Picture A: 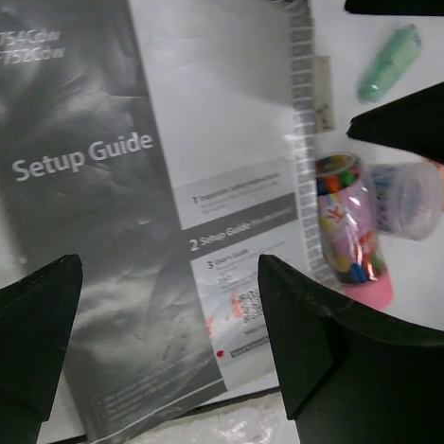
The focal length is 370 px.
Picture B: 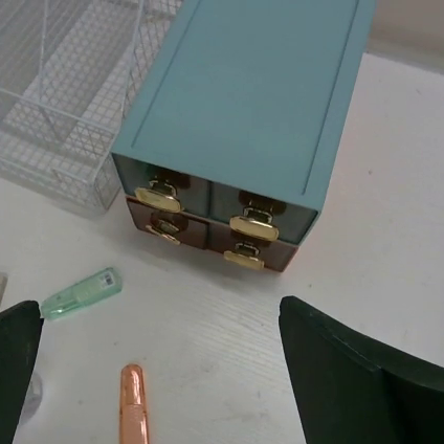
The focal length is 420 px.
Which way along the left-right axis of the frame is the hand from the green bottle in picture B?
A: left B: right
B: right
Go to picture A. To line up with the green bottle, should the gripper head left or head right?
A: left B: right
B: right
